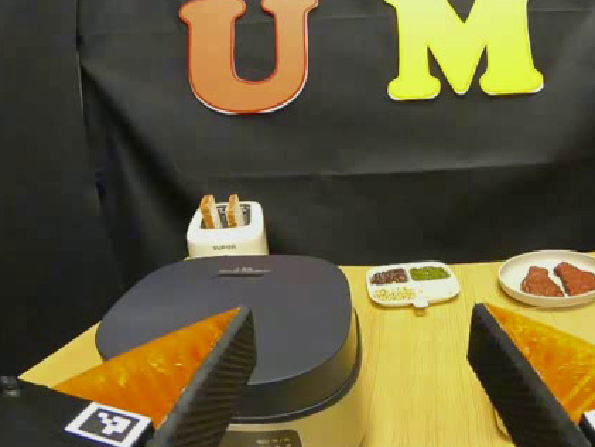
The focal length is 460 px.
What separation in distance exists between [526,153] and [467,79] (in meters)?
0.228

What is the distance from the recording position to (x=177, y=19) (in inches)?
35.36

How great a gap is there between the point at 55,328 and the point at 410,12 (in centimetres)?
115.7

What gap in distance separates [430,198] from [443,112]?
21.6 centimetres

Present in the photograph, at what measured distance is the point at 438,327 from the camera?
63.5 cm

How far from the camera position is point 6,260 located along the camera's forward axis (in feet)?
2.710

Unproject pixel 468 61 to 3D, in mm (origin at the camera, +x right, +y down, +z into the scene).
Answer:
(364, -385, 853)

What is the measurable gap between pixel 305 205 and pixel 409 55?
17.10 inches

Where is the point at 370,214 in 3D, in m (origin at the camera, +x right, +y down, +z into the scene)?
(0.160, -0.021, 0.982)

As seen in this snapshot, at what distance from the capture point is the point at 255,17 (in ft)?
2.906

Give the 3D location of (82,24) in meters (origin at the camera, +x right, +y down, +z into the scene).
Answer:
(-0.545, -0.495, 0.906)

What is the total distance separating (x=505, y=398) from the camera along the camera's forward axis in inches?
4.52

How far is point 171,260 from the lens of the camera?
3.566 ft

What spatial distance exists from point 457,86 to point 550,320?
58.5 cm

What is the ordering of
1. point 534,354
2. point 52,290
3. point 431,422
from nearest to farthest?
point 534,354
point 431,422
point 52,290

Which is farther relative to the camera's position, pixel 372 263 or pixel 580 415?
pixel 372 263

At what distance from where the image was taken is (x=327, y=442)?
1.066ft

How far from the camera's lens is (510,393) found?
111 mm

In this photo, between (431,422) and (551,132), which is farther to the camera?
(551,132)

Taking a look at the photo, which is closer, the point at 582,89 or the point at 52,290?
the point at 582,89

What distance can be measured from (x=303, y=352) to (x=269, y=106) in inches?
29.10

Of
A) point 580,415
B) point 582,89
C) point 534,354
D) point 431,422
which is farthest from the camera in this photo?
point 582,89

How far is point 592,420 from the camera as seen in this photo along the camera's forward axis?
0.072 metres
